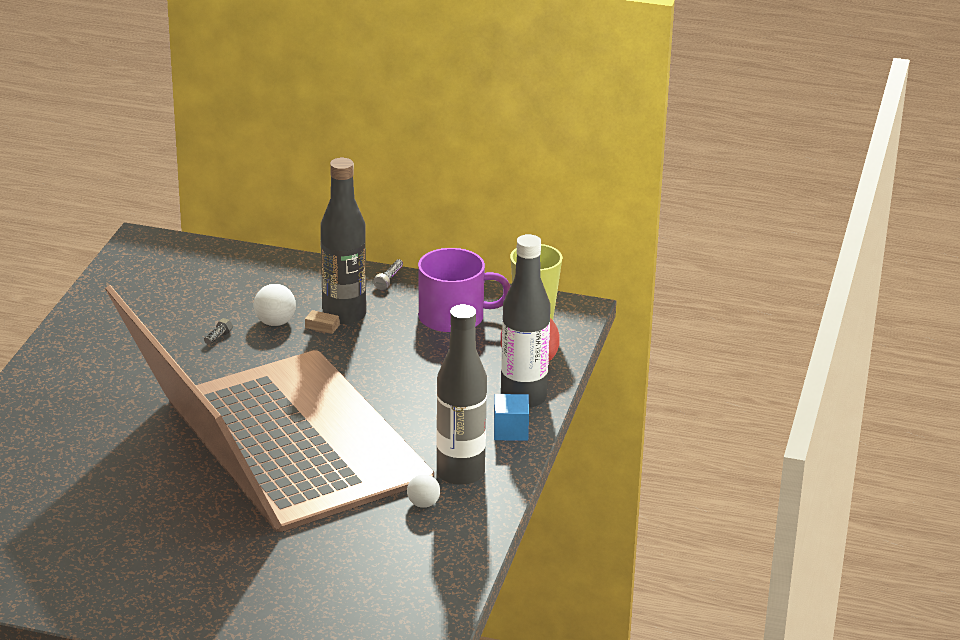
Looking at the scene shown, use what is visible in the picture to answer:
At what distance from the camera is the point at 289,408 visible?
112.60 inches

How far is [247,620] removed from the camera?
2530mm

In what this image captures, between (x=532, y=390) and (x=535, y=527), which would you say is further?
(x=535, y=527)

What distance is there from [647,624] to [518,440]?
1.108m

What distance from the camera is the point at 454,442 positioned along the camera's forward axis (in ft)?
8.922

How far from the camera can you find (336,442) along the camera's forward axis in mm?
2801

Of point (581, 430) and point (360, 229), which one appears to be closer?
point (360, 229)

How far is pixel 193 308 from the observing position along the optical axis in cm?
308.1

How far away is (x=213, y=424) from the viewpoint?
2.578 metres

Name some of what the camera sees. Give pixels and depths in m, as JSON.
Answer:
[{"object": "bolt", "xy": [219, 330], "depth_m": 3.010}, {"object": "laptop", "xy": [287, 432], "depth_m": 2.816}]

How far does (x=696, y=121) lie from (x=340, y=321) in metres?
2.524

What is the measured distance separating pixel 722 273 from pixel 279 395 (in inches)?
82.88

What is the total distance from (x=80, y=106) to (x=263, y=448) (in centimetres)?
281.9

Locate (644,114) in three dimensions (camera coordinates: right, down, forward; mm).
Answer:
(235, -293, 3220)

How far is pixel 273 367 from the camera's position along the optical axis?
9.646 feet

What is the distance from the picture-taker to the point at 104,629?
2.513m

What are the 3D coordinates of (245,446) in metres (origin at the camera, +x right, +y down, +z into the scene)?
(-0.290, 0.156, 2.789)

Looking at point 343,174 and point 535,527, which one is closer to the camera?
point 343,174
